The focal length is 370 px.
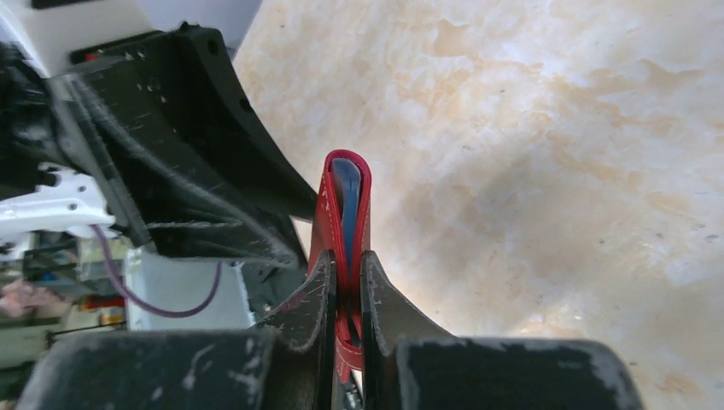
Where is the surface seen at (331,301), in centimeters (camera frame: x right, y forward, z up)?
(-0.8, 9.2, -2.4)

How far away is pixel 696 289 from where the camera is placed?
176 mm

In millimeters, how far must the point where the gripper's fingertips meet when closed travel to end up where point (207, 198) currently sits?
74

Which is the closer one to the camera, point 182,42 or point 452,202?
point 182,42

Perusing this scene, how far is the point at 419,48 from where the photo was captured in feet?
1.019

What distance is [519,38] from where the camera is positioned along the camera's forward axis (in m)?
0.250

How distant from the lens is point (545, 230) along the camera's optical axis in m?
0.227

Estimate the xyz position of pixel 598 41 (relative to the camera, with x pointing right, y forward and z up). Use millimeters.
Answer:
(139, 216, 98)

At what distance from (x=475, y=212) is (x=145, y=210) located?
203 mm

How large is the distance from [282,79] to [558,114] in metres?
0.339

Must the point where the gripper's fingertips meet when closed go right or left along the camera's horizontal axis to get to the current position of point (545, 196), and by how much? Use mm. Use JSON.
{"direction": "right", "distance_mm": 118}

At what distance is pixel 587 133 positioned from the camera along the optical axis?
21.5cm

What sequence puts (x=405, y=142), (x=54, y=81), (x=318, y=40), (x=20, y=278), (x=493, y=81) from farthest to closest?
(x=20, y=278)
(x=318, y=40)
(x=405, y=142)
(x=493, y=81)
(x=54, y=81)

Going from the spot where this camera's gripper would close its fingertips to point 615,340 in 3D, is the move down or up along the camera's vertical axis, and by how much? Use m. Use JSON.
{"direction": "down", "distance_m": 0.051}

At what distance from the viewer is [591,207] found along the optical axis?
21.0 centimetres

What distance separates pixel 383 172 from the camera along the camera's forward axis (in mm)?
326

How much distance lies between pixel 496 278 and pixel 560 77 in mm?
135

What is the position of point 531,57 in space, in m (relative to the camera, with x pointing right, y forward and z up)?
(0.112, 0.243, 0.099)

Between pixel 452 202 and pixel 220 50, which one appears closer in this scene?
pixel 220 50

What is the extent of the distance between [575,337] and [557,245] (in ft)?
0.175

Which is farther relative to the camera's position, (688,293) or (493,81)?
(493,81)

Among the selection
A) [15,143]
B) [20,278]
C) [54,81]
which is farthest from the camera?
[20,278]

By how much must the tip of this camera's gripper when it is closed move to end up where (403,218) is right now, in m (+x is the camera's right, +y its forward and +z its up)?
(0.038, 0.157, 0.012)

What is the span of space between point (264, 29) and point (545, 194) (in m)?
0.445

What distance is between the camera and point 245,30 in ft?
1.945

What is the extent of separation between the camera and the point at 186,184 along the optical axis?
0.534 ft

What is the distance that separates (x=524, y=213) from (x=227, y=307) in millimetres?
403
